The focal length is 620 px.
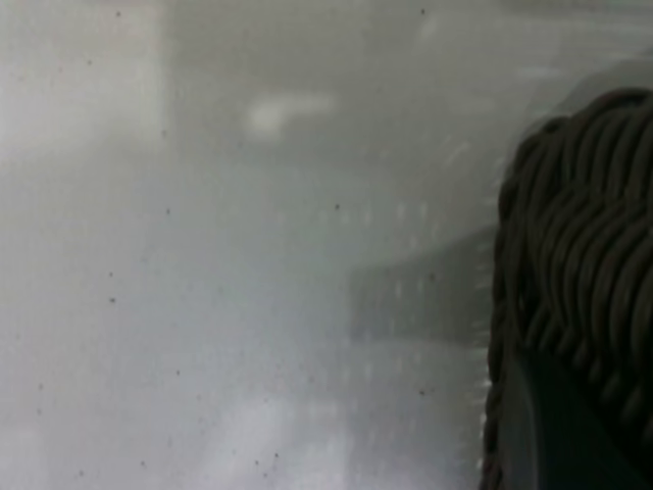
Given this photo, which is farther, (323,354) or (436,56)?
(323,354)

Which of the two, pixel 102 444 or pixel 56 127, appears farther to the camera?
pixel 102 444

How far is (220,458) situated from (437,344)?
0.060 metres

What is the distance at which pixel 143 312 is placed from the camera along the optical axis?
140 millimetres

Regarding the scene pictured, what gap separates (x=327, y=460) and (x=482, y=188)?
78mm

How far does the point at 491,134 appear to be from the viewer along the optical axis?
0.136 metres

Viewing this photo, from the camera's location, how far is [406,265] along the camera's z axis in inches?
5.65

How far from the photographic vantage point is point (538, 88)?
13.4 centimetres

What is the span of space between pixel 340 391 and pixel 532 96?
0.266 feet

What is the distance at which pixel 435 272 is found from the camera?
5.71 inches

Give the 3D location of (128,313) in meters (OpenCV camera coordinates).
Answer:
(-0.046, 0.014, 0.140)

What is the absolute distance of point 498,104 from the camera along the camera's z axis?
13.4 centimetres

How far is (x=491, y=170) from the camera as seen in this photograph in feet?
0.454

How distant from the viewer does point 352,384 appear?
0.502 ft

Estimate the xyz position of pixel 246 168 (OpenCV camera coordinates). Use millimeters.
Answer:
(-18, -18, 132)

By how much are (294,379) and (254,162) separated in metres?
0.053

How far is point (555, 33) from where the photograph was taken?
13.0cm

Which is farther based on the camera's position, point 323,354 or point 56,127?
point 323,354

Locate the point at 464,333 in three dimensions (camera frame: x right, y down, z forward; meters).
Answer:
(0.032, 0.020, 0.152)

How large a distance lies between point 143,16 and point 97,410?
0.289 ft

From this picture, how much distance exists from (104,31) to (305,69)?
39 mm
